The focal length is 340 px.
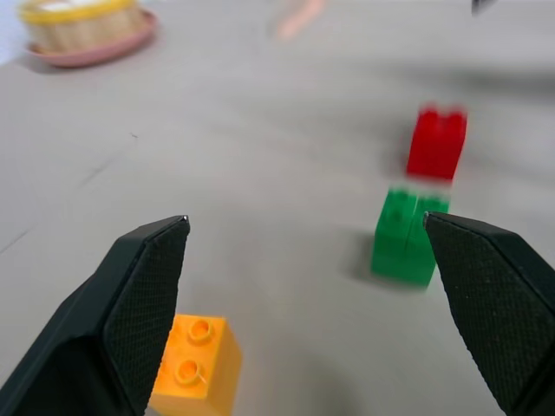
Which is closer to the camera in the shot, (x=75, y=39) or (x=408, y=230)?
(x=408, y=230)

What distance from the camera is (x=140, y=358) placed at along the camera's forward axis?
6.7 centimetres

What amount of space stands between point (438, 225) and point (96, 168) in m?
0.293

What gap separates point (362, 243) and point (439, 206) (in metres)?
0.052

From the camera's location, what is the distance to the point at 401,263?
17.3 centimetres

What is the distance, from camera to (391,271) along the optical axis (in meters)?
0.180

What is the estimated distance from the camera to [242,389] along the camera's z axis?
0.157 meters

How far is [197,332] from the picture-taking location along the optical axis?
13.8cm

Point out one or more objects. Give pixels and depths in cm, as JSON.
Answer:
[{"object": "yellow-orange cube", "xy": [192, 376], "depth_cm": 12.6}, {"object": "green cube", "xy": [407, 236], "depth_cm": 16.3}]

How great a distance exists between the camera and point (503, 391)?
6.8 centimetres

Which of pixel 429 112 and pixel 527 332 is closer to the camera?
pixel 527 332

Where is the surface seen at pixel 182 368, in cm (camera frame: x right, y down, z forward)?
(-3.6, 6.0, 12.7)

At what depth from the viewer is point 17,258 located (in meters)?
0.238

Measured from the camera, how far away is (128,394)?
0.063 meters

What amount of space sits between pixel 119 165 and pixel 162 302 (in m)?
0.254

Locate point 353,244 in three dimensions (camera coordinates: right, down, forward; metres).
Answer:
(0.045, 0.022, 0.207)

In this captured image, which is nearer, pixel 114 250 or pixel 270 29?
pixel 114 250
